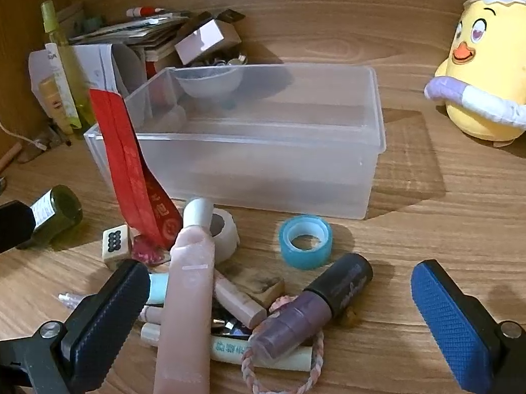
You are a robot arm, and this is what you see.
What distance is the red pouch at (148,211) from the camera at?
20.6cm
Tell me how wide the blue tape roll at (302,224) is.
3.7cm
Tell me how far into the scene the blue tape roll at (302,224) sits, measured from the camera.
23.4cm
